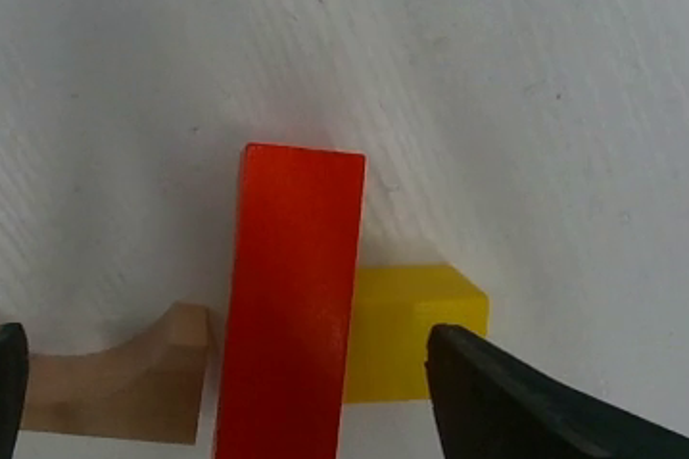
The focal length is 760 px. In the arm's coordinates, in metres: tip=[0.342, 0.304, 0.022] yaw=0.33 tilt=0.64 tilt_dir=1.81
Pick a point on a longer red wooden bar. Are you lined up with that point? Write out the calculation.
Longer red wooden bar: at (286, 323)
Spot straight below the gripper: (232, 323)
Offset right in the image ≈ 0.011 m
Offset up in the image ≈ 0.001 m
Image right, in the arm's axes = (cos(yaw), sin(yaw)) = (cos(0.33), sin(0.33)) = (0.946, 0.324)
Image up, in the arm's axes = (-sin(yaw), cos(yaw)) = (-0.324, 0.946)
Move = offset right × image right + offset up × image up = 0.011 × (0.946, 0.324) + 0.001 × (-0.324, 0.946) = (0.010, 0.005) m
Target = tip + move = (0.342, 0.304) + (0.010, 0.005) = (0.352, 0.309) m
Length of the move = √(0.010² + 0.005²) = 0.011 m
Lined up (within 0.02 m)? 0.011 < 0.02, so yes
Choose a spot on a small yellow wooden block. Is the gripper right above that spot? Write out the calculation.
Small yellow wooden block: at (417, 331)
Spot straight below the gripper: (232, 323)
Offset right in the image ≈ 0.042 m
Offset up in the image ≈ -0.007 m
Image right, in the arm's axes = (cos(yaw), sin(yaw)) = (cos(0.33), sin(0.33)) = (0.946, 0.324)
Image up, in the arm's axes = (-sin(yaw), cos(yaw)) = (-0.324, 0.946)
Move = offset right × image right + offset up × image up = 0.042 × (0.946, 0.324) + (-0.007) × (-0.324, 0.946) = (0.042, 0.007) m
Target = tip + move = (0.342, 0.304) + (0.042, 0.007) = (0.384, 0.311) m
Length of the move = √(0.042² + 0.007²) = 0.043 m
Lined up (within 0.02 m)? 0.043 ≥ 0.02, so no
